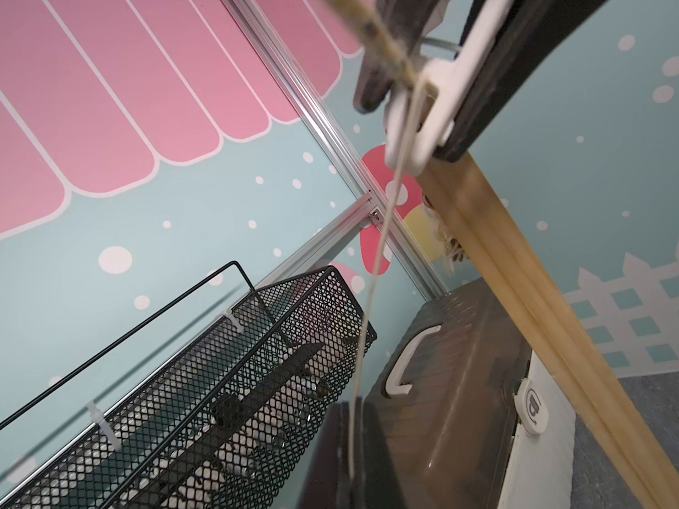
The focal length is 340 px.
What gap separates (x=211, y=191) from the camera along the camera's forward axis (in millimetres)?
478

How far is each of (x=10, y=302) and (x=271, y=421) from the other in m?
0.272

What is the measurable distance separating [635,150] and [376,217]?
1.256ft

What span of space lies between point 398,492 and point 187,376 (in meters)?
0.332

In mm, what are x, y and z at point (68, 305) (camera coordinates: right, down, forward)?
(-271, 47, 347)

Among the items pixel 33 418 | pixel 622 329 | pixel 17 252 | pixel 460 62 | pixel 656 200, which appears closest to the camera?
pixel 460 62

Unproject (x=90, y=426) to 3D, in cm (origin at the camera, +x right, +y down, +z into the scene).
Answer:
(-20.4, 13.2, 29.0)

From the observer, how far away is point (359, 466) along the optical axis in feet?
0.240

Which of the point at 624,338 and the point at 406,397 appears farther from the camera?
the point at 624,338

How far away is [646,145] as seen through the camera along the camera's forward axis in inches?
15.40

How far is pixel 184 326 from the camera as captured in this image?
0.401 m

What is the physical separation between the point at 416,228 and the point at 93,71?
54.0cm

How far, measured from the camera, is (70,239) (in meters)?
0.365

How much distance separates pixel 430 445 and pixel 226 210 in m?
0.374

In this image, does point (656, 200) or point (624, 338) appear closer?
point (656, 200)

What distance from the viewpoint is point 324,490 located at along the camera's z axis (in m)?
0.066

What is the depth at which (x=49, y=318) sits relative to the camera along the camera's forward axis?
33.5 cm

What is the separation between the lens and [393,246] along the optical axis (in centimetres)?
64.9

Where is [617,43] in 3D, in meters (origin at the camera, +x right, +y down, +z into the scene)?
(0.320, -0.227, 0.361)

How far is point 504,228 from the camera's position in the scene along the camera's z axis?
0.548ft

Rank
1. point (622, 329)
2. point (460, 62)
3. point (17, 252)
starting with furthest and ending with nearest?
point (622, 329), point (17, 252), point (460, 62)

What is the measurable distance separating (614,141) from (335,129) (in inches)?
16.64

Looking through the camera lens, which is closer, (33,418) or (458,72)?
(458,72)
